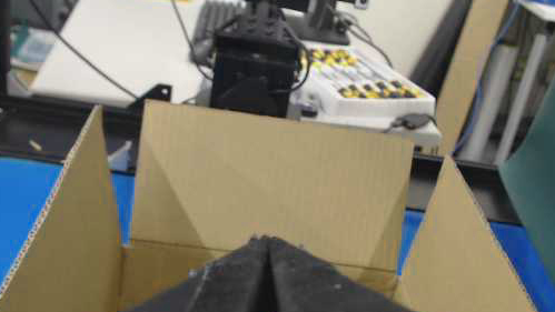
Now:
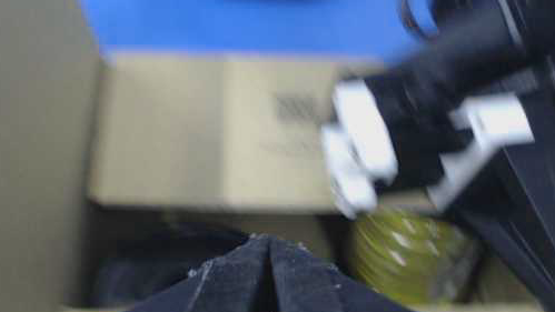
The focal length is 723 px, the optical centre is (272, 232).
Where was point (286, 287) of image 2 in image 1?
on the gripper
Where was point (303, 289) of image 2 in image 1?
on the gripper
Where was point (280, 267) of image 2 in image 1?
on the gripper
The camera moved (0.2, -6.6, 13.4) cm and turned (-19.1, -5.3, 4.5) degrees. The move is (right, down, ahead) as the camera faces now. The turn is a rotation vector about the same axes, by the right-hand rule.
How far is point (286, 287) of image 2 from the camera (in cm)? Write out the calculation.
Same point in image 1: it moves with the camera, so can't triangulate
Estimated depth ≈ 12.5 cm
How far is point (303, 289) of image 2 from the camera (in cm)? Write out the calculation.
Same point in image 1: it moves with the camera, so can't triangulate
Estimated depth ≈ 12.2 cm
